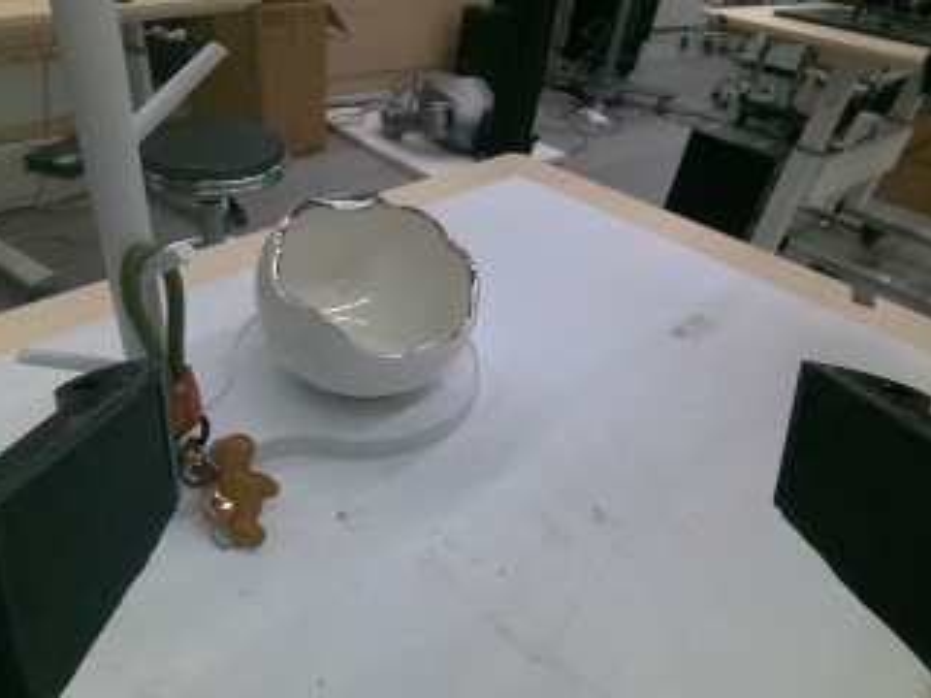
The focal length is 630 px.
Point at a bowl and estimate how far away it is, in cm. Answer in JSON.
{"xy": [368, 274], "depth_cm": 42.5}
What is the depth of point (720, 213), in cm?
215.0
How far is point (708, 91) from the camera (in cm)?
398.0
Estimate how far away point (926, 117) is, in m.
2.53
